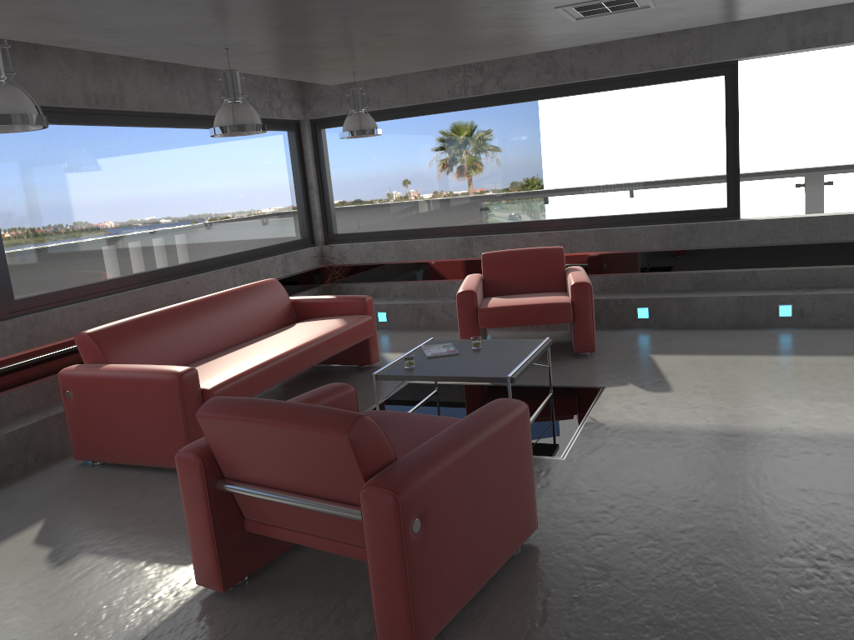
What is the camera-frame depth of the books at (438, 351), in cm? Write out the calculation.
Edges: (423, 352), (455, 347)
Physical size parallel to the image plane ≈ 23.5 cm
Apparent size = √((455 - 423)² + (352 - 347)²) = 32 px
Focal length ≈ 740 px
Distance from the camera = focal length × physical size / apparent size = 740 × 23.5 / 32 = 543.4 cm
